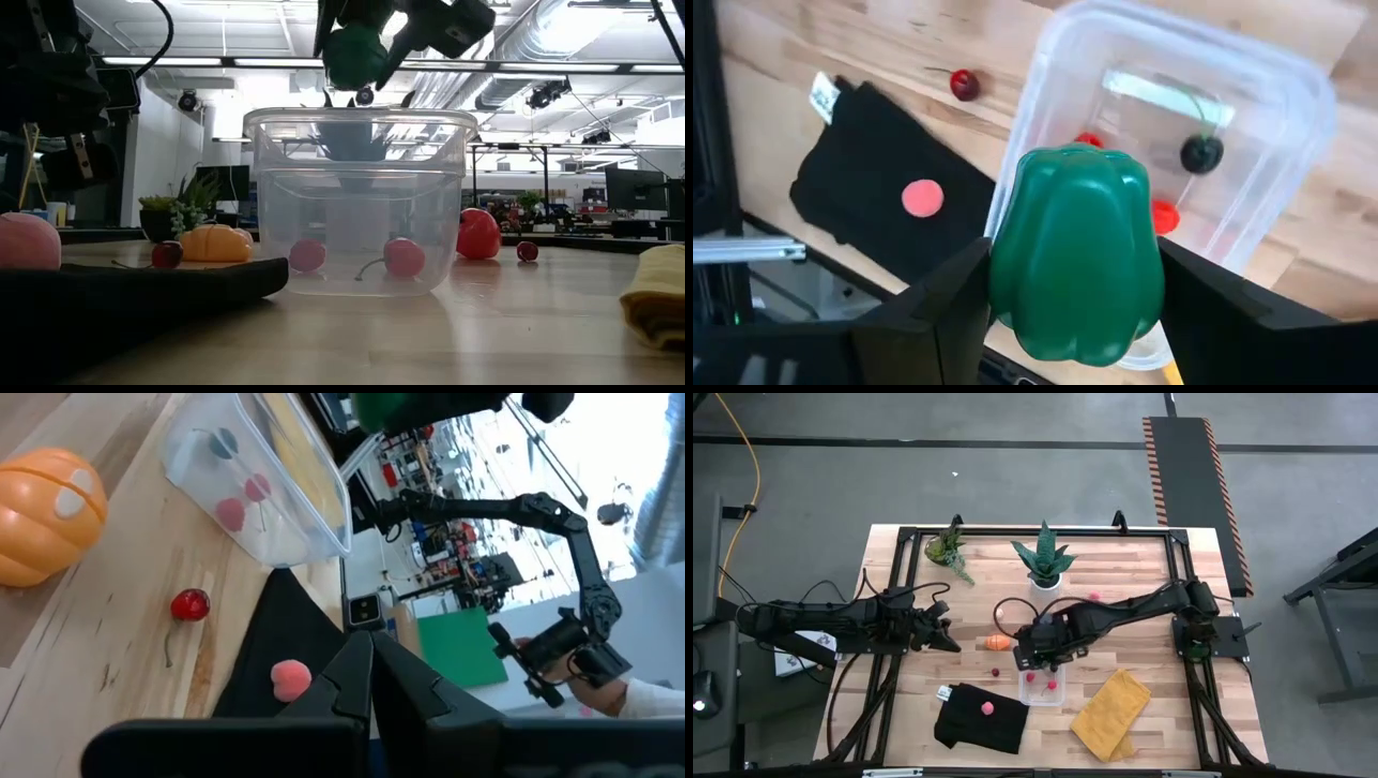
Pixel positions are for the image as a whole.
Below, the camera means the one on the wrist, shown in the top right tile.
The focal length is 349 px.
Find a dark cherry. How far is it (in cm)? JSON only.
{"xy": [1201, 155], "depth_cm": 20.6}
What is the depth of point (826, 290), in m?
1.760
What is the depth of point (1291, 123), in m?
0.205
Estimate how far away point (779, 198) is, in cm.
40.6
